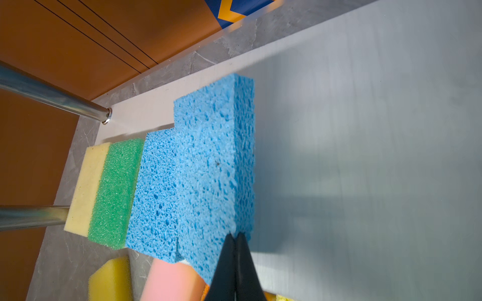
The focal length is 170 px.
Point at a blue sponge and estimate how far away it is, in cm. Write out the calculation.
Pixel: (153, 222)
Edge pixels: (147, 134), (153, 256)
Size in pixels = sqrt((153 - 147)^2 + (256 - 134)^2) = 122 px
Physical size: about 12.5 cm
Distance = focal length * physical size / size in pixels = 170 * 12.5 / 122 = 17.4 cm
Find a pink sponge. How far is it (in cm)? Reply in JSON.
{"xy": [174, 282], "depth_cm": 19.4}
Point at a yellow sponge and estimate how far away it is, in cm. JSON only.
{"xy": [77, 222], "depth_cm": 22.6}
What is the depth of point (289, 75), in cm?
15.0
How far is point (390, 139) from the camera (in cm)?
10.5
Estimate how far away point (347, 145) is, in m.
0.115
